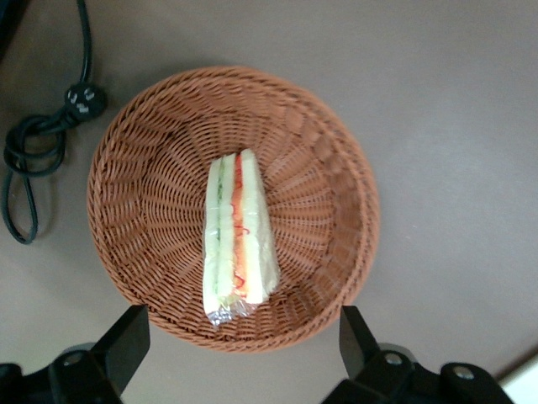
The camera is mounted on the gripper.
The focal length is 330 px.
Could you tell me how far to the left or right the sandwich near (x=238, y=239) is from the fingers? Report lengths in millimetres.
left 15 millimetres
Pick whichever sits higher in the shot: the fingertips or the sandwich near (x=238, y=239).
the sandwich near (x=238, y=239)
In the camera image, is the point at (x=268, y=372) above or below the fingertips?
below
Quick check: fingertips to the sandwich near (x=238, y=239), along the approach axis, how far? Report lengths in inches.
4.6 inches
